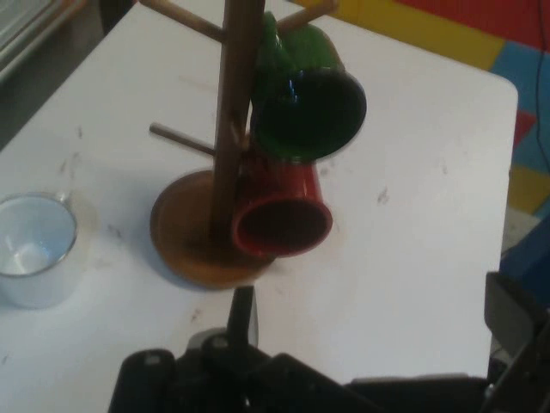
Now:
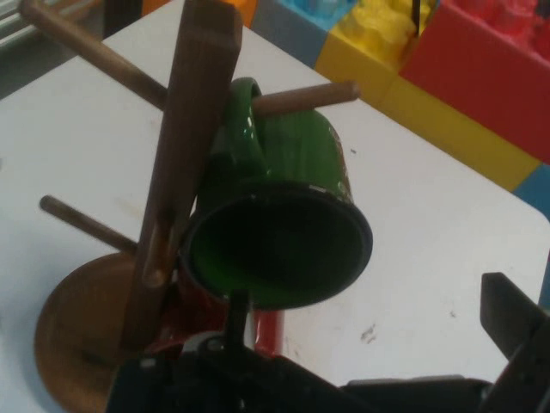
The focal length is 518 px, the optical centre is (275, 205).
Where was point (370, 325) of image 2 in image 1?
[383, 190]
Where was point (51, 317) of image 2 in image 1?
[156, 223]
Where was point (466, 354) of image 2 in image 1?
[460, 195]
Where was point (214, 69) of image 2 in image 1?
[251, 9]
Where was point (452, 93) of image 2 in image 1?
out of view
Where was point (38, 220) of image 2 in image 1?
[121, 165]
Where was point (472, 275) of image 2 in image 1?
[456, 138]
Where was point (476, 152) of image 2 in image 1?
[450, 44]
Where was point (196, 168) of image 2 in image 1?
[247, 76]
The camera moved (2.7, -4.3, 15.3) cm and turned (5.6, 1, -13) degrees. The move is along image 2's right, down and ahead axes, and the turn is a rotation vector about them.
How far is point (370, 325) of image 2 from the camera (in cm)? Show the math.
Same point in image 1: (383, 190)
Lens distortion: small
Corrected for the turn = (383, 190) rotated by (-5.6, -1, 13) degrees = (369, 264)
Parallax in y = 264 - 325 = -61 px
Pixels from centre = 264 - 205 = 59 px
Depth = (focal length * move down - pixels from centre * move ahead) / parallax = (518 * (-4.3) - 59 * 15.3) / (-61) = (-2227.4 - 902.7) / (-61) = -3130.1 / (-61) = 51.3 cm
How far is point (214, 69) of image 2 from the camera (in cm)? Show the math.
Same point in image 1: (251, 9)
Lens distortion: small
Corrected for the turn = (251, 9) rotated by (-5.6, -1, 13) degrees = (281, 63)
Parallax in x = 281 - 214 = 67 px
Pixels from centre = 281 - 275 = 6 px
Depth = (focal length * move right - pixels from centre * move ahead) / parallax = (518 * 2.7 - 6 * 15.3) / 67 = (1398.6 - 91.8) / 67 = 1306.8 / 67 = 19.5 cm
